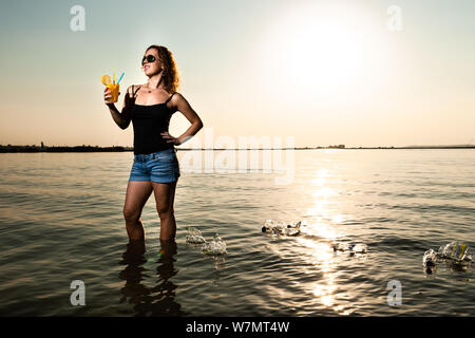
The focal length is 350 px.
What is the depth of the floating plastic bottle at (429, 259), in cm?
583.2
